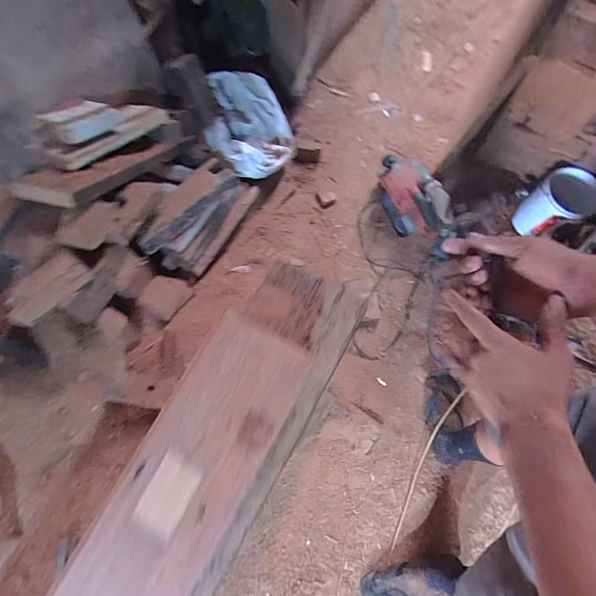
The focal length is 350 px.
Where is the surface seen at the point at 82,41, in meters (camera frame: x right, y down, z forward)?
(-0.520, -0.620, 0.854)

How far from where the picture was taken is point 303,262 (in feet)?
4.391

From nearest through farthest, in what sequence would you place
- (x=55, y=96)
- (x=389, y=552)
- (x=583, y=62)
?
(x=583, y=62) → (x=55, y=96) → (x=389, y=552)

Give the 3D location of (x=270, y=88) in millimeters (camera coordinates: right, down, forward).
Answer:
(-95, -725, 1224)

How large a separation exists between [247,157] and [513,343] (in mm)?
1073

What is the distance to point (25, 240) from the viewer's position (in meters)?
0.898

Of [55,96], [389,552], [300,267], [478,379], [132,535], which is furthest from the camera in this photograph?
[300,267]

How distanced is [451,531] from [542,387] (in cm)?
96.8

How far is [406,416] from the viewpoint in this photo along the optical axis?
1152mm

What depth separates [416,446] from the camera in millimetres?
1133

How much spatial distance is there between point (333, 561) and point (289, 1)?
1680 millimetres

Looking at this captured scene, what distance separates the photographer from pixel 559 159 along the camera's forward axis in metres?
1.137

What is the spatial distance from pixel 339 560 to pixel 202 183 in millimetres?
1197

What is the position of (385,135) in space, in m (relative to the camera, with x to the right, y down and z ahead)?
(0.366, -0.681, 1.487)

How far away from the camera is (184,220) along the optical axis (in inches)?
41.51

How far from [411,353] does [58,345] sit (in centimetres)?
106.7

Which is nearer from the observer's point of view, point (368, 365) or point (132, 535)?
point (132, 535)

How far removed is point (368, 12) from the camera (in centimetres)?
132.1

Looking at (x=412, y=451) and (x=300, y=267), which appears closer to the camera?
(x=412, y=451)

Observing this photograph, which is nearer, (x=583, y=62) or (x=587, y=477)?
(x=587, y=477)

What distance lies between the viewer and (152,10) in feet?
3.191

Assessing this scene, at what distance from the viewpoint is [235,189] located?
1.158 metres

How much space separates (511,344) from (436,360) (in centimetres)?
89.8
